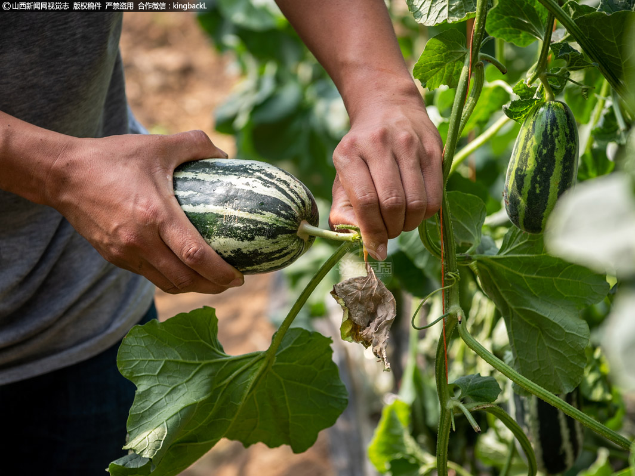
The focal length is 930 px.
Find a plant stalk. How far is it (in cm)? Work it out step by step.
Location: (305, 298)
Endpoints: (265, 364), (347, 241)
Size in pixels = √((347 - 265)² + (364 - 241)²) = 148 px
Physical size ≈ 13.1 cm
Depth = focal length · physical size / size in pixels = 930 · 13.1 / 148 = 82.3 cm
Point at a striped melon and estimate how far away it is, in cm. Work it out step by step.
Location: (247, 210)
Endpoints: (174, 172), (310, 246)
Size in pixels = √((310 - 174)² + (246 - 172)²) = 155 px
Physical size ≈ 14.2 cm
Depth = focal length · physical size / size in pixels = 930 · 14.2 / 155 = 85.2 cm
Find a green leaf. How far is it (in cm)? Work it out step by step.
Location: (541, 309)
Endpoints: (509, 230), (573, 388)
Size in pixels = √((573 - 509)² + (388 - 230)²) = 170 px
Physical size ≈ 15.9 cm
Depth = focal length · physical size / size in pixels = 930 · 15.9 / 170 = 87.0 cm
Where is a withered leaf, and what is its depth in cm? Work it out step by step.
Location: (366, 312)
Endpoints: (355, 278), (384, 369)
Size in pixels = √((384 - 355)² + (369 - 278)²) = 96 px
Physical size ≈ 8.3 cm
Depth = focal length · physical size / size in pixels = 930 · 8.3 / 96 = 80.4 cm
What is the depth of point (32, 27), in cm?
91.4
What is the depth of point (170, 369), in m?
0.872
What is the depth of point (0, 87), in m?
0.912
